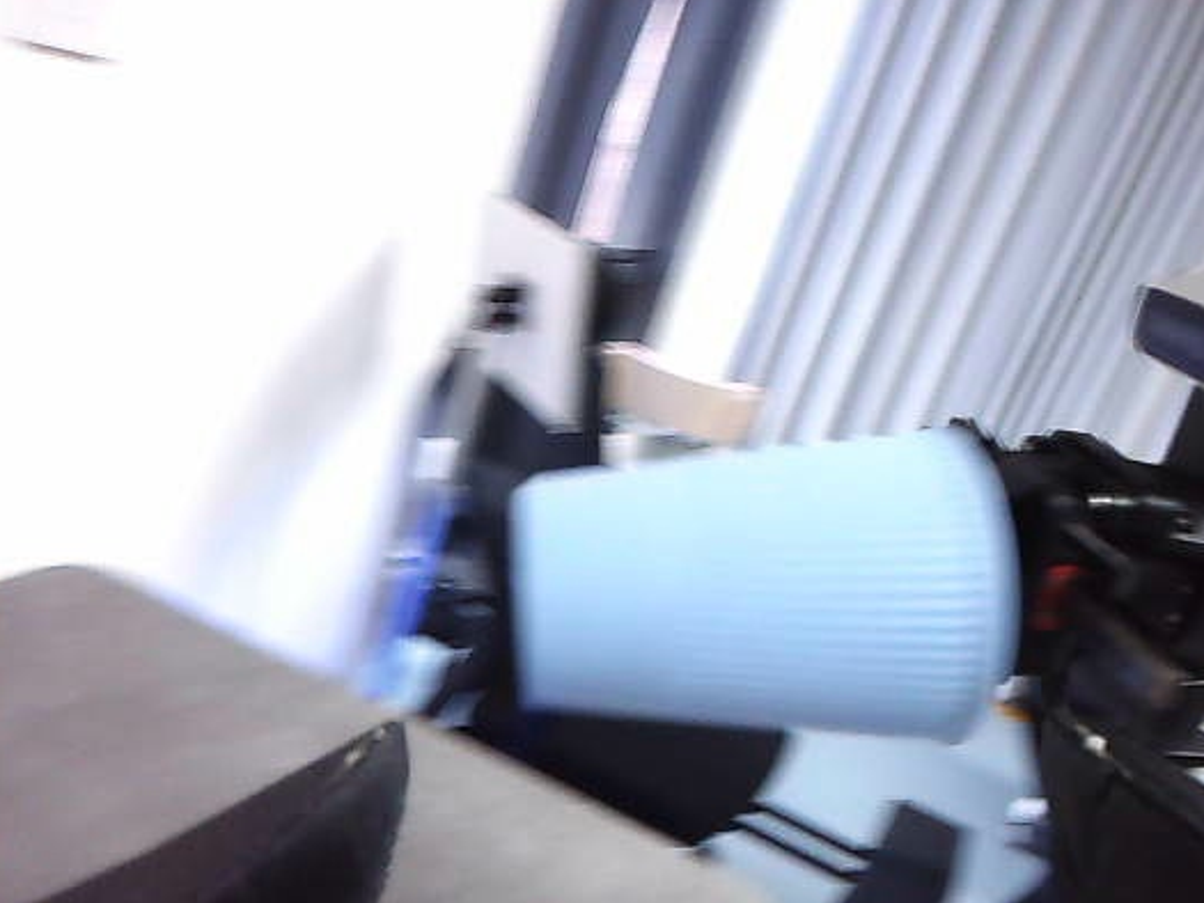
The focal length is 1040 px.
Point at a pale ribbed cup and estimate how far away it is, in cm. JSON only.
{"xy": [826, 585], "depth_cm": 25.9}
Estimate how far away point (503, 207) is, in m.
1.194
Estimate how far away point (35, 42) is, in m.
0.767
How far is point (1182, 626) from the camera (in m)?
0.277
